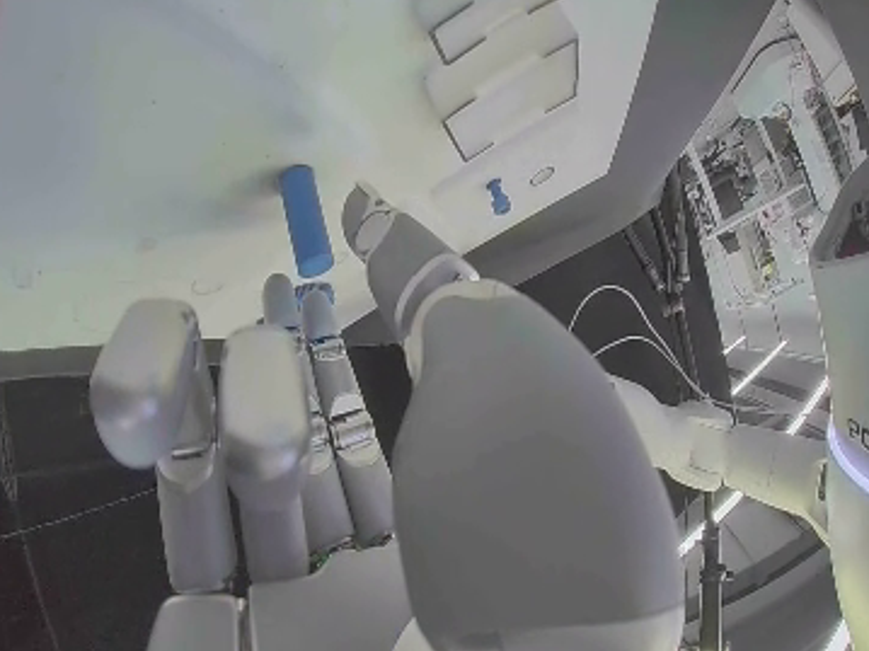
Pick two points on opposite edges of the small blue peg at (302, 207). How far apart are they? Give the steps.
Actual size ≈ 4.4 cm
Opposite edges: (293, 165), (318, 276)
Apparent size = √((318 - 293)² + (276 - 165)²) = 114 px
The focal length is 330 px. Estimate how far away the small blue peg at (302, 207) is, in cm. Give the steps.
Depth = focal length · actual size / apparent size = 330 · 4.4 / 114 = 12.7 cm
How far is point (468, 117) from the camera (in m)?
0.13
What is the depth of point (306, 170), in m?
0.13
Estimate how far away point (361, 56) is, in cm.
10.2
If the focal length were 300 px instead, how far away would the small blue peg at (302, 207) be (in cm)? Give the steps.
Depth = focal length · actual size / apparent size = 300 · 4.4 / 114 = 11.6 cm
